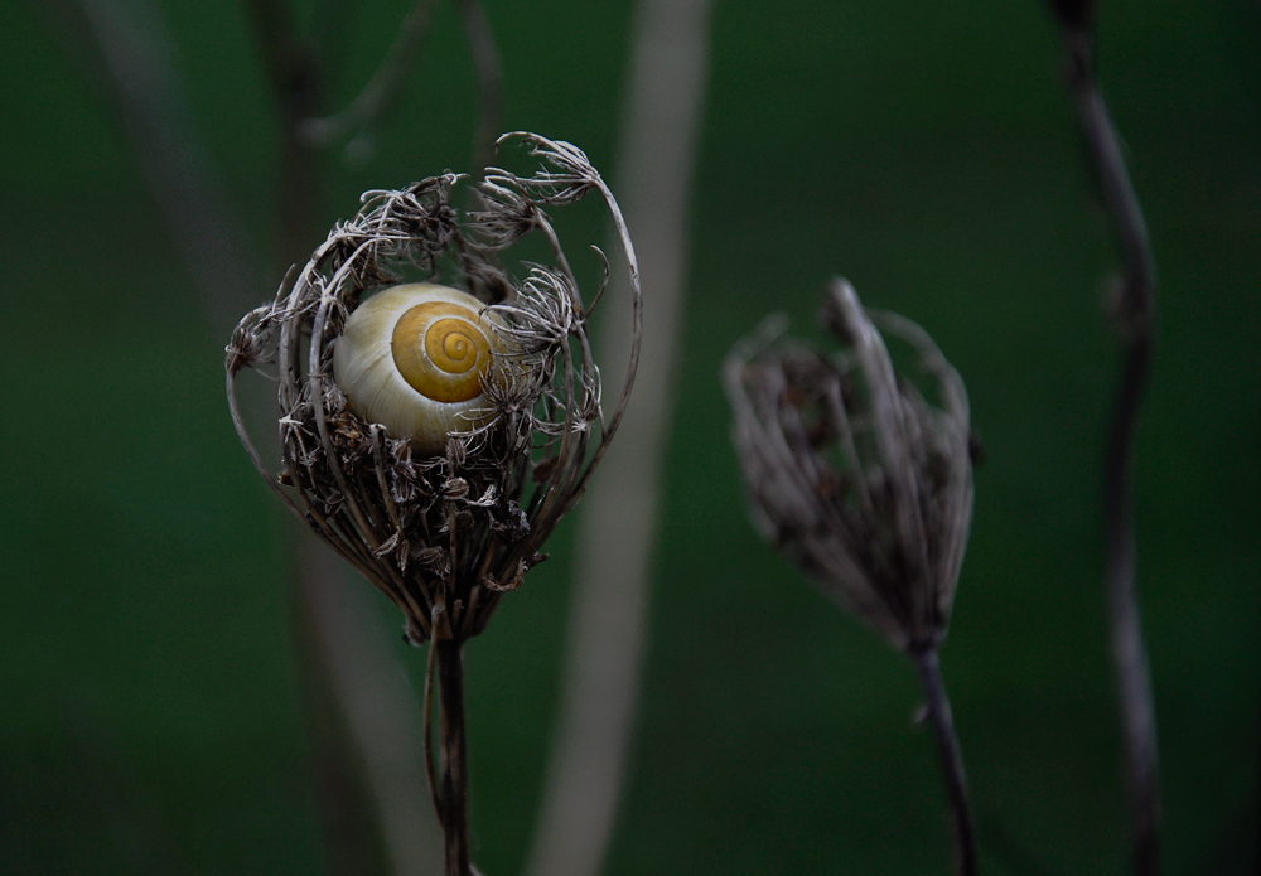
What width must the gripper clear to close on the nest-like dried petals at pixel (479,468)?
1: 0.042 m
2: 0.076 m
1
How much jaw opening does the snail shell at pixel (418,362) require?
0.018 m
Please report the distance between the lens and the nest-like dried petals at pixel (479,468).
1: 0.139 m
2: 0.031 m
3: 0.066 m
1
